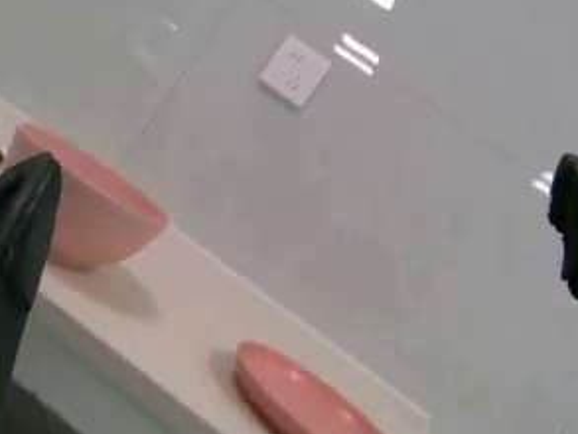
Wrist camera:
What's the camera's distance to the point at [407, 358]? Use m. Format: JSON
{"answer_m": 0.974}
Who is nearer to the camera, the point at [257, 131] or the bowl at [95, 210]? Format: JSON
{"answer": "bowl at [95, 210]"}
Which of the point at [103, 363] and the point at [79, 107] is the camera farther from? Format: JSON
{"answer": "point at [79, 107]"}
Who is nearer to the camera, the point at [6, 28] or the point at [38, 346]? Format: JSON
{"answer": "point at [38, 346]"}
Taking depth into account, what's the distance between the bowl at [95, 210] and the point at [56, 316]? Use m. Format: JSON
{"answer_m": 0.086}
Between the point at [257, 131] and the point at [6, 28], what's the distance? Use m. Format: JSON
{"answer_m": 0.473}
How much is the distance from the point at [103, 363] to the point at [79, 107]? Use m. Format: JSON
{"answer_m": 0.732}
